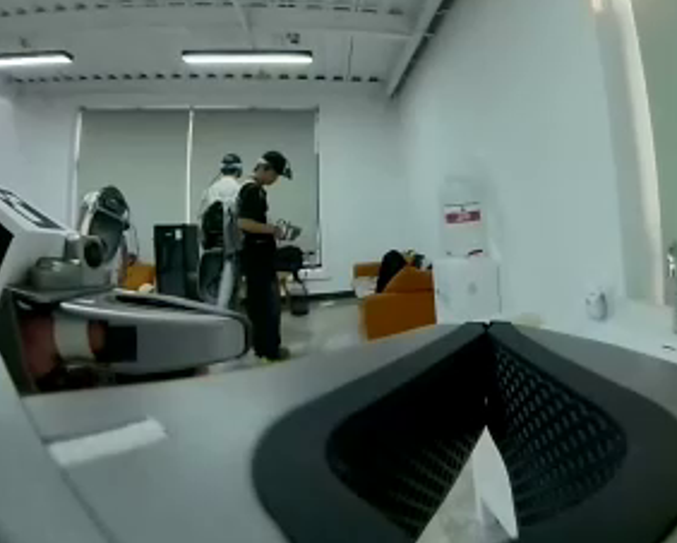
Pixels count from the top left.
Distance of the spot at pixel (x=651, y=325) from the lens? Reply in plain English.
Answer: Somewhere near 0.77m.
The spot at pixel (x=663, y=241) and the spot at pixel (x=162, y=135): distance? Reply in plain English.
Answer: Straight line: 5.64m.
What is the distance between the camera and the spot at pixel (x=562, y=20)? Reply in plain English.
Answer: Close to 0.94m.
